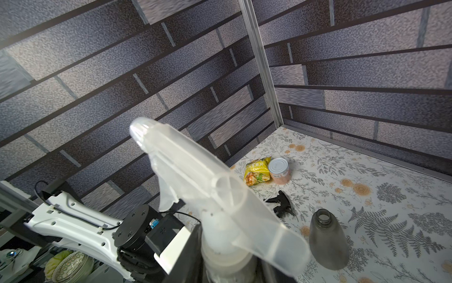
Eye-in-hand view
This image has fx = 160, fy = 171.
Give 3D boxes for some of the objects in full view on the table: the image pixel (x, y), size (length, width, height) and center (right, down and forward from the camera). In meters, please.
pink jar: [278, 168]; [0.070, 0.068, 0.061]; [0.204, 0.109, 0.596] m

